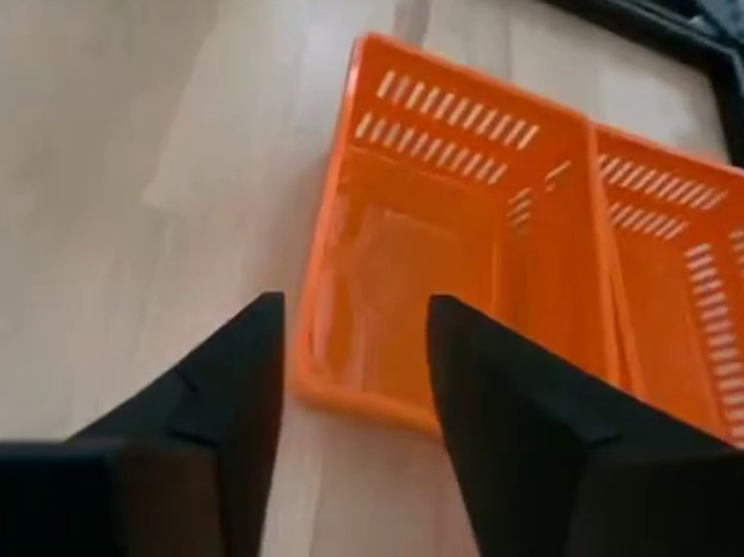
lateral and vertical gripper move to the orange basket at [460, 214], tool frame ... 6cm right; 4cm down
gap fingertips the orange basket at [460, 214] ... 20cm
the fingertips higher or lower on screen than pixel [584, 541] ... higher
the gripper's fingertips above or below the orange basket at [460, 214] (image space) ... below
